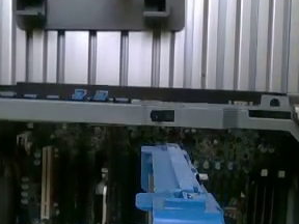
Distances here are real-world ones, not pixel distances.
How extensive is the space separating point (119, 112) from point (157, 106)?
0.031 m

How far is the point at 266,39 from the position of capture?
20.08 inches

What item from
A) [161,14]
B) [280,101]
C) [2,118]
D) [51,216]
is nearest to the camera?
[2,118]

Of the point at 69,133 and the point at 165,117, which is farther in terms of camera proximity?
the point at 69,133

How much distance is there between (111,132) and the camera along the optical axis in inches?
19.55

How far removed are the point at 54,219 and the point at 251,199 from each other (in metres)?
0.242

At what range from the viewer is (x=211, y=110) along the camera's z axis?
34.3 centimetres

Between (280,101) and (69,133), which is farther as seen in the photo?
(69,133)

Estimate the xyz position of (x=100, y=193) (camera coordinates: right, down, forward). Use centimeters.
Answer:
(-5.2, 8.6, 43.3)

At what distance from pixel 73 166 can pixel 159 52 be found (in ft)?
0.573

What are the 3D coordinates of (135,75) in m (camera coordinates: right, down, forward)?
(-0.017, -0.045, 0.508)

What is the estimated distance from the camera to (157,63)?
508mm

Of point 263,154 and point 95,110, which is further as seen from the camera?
point 263,154

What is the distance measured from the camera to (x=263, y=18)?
50.9 cm

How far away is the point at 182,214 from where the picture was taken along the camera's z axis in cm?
12.8

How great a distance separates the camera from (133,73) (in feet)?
1.666

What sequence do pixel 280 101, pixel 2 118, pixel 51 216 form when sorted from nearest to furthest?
pixel 2 118
pixel 280 101
pixel 51 216

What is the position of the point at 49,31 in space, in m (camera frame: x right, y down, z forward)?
(-0.123, -0.099, 0.503)

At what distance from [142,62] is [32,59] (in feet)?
0.444

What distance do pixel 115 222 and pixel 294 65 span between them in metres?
0.291

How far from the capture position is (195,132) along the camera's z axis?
0.494 m

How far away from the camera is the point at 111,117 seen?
34.1cm

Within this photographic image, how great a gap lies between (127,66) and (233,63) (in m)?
0.132
